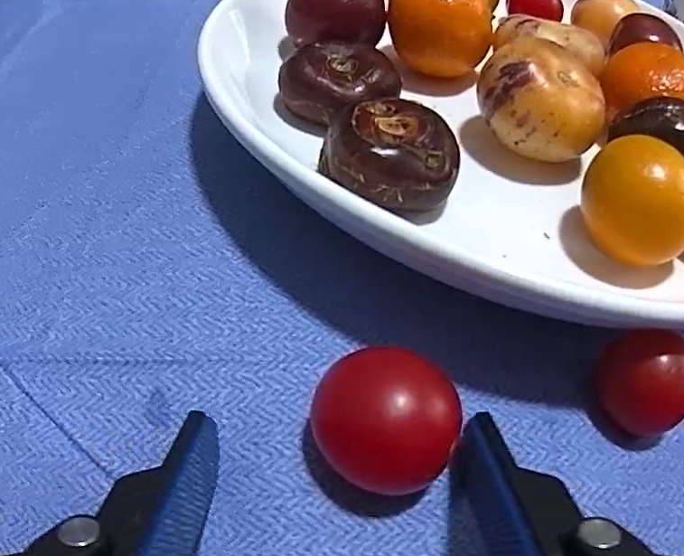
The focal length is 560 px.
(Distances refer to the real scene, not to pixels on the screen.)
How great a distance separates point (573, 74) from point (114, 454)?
174 mm

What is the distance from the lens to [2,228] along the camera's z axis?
16.6 cm

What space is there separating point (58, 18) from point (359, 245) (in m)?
0.252

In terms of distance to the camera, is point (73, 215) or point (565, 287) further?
point (73, 215)

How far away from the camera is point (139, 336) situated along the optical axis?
0.142m

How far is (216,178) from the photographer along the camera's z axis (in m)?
0.182

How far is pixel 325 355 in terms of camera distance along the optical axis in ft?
0.462

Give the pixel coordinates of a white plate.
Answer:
(257, 119)

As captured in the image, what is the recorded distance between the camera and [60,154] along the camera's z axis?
19.1cm

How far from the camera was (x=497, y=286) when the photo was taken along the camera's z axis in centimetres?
11.5

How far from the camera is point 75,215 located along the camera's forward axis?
170mm

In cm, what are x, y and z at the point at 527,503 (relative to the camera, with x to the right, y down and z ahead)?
(3.1, 3.7, 8.4)

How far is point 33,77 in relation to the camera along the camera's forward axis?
0.230 m

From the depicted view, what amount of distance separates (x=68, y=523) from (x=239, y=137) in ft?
0.329

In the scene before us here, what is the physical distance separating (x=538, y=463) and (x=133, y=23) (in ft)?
0.923

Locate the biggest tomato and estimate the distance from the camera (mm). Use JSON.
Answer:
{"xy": [388, 419], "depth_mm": 102}

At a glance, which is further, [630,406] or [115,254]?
[115,254]

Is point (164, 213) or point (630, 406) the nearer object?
point (630, 406)

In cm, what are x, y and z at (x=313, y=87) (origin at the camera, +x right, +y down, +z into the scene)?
(-0.9, -6.3, 17.5)
